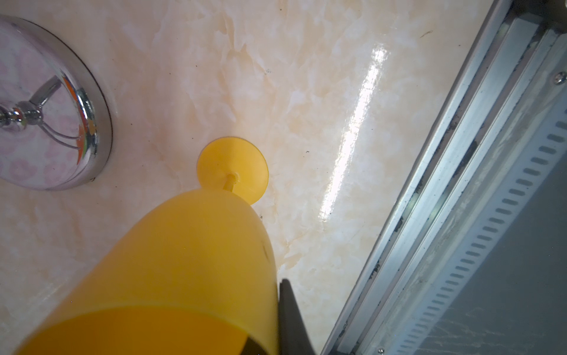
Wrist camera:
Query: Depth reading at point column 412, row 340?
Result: 28.7 centimetres
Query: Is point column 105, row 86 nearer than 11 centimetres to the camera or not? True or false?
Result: False
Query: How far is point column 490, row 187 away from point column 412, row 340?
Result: 22.6 centimetres
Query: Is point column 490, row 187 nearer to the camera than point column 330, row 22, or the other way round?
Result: Point column 330, row 22
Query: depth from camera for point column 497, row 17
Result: 16.0 centimetres
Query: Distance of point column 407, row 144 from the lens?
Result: 19.7 centimetres
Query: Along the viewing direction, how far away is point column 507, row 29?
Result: 16.5 centimetres
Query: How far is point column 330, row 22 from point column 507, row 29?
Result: 14.7 centimetres
